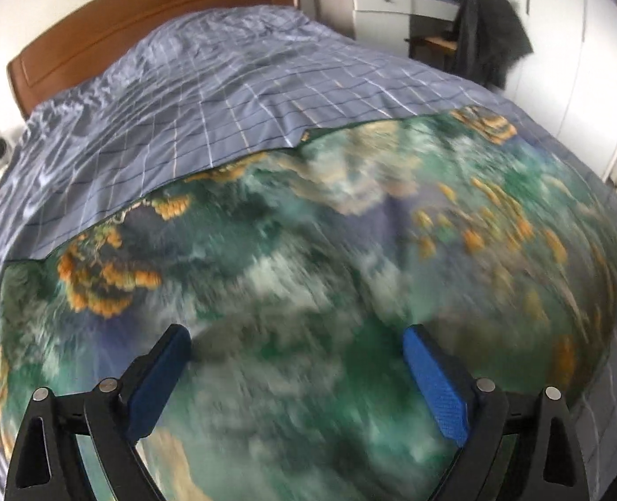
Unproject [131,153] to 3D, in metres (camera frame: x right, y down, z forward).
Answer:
(-0.284, -0.158, 0.353)

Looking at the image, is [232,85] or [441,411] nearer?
[441,411]

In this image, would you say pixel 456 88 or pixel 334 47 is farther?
pixel 334 47

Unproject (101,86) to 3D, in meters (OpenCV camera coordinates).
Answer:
(-0.961, -0.785, 0.826)

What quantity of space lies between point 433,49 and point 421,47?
0.154m

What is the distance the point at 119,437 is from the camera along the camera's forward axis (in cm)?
4.1

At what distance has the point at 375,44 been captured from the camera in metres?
1.279

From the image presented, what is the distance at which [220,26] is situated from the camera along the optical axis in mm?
872

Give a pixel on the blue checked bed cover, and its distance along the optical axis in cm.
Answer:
(209, 92), 48.1 cm

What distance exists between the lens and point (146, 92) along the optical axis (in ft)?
2.061

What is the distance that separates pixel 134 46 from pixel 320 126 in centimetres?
133.4

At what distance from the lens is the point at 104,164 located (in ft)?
1.105

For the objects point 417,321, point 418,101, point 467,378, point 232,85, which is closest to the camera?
point 467,378

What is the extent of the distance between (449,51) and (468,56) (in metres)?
0.225

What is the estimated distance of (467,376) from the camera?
7.2cm

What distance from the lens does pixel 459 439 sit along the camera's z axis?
0.055m

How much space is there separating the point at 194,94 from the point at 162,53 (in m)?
0.724

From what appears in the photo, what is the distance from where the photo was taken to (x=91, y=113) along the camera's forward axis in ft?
2.158
